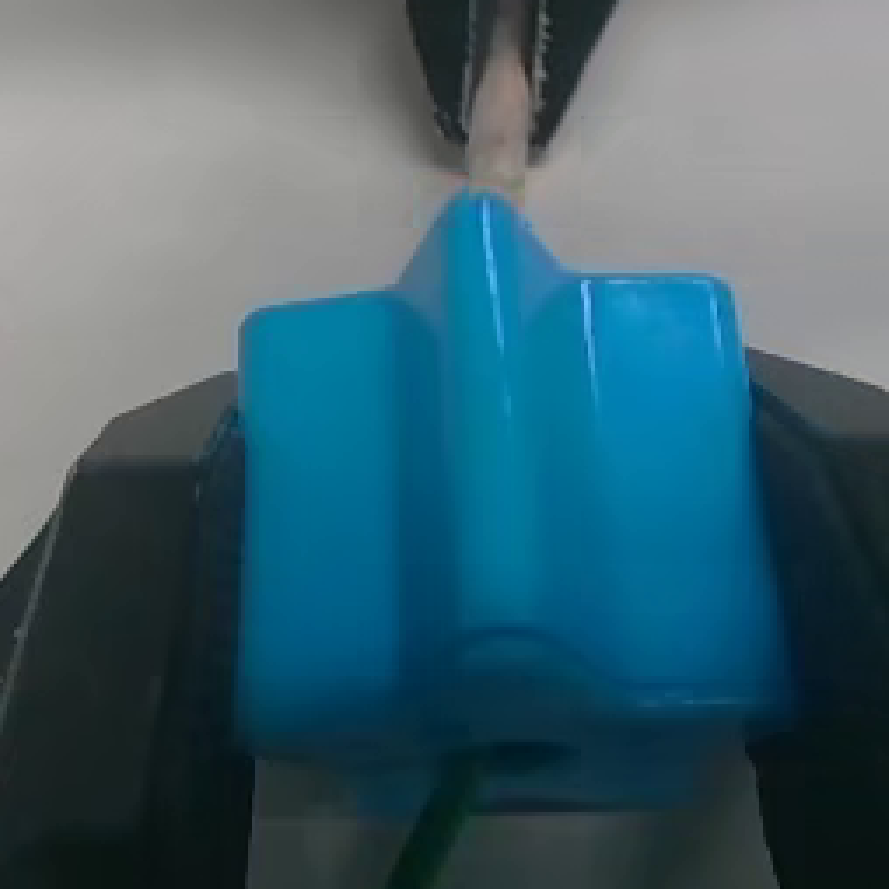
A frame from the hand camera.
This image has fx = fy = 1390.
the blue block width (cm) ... 2.9
